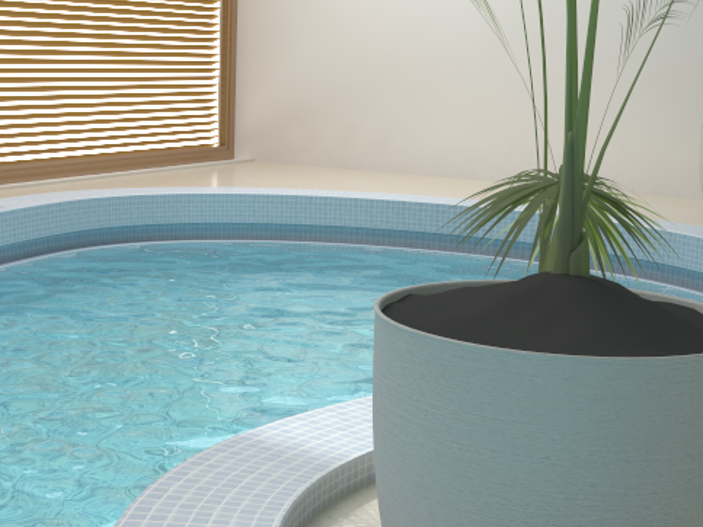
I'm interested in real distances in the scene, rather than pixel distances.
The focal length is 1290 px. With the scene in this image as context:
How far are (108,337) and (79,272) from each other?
1.68 m

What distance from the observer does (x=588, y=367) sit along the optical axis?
6.43 ft

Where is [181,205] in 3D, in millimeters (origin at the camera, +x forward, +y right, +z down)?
(8744, -1155, -388)

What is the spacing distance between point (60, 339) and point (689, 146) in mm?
6179

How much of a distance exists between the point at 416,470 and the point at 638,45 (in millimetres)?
8839

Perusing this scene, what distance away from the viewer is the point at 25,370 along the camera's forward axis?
5248mm

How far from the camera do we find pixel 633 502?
2013 millimetres

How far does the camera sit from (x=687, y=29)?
10251mm

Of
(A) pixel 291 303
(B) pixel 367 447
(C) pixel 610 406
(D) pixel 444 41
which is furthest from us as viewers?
(D) pixel 444 41

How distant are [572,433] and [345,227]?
7085 millimetres

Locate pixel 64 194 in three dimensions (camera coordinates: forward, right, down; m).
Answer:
(8.40, -1.87, -0.45)

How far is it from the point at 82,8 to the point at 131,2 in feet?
2.14

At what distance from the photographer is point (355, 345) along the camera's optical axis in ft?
19.5

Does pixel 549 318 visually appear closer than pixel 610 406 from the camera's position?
No

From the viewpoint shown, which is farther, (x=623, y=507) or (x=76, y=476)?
(x=76, y=476)

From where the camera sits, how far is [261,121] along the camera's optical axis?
12110 millimetres

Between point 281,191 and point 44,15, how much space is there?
2585mm

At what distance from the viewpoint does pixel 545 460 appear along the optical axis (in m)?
1.99

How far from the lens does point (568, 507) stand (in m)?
2.00

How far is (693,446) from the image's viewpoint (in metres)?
2.04

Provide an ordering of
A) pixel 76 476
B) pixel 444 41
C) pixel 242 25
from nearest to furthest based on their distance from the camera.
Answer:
pixel 76 476, pixel 444 41, pixel 242 25

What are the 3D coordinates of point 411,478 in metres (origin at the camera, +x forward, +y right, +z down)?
(2.14, 0.10, 0.36)

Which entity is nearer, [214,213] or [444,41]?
[214,213]
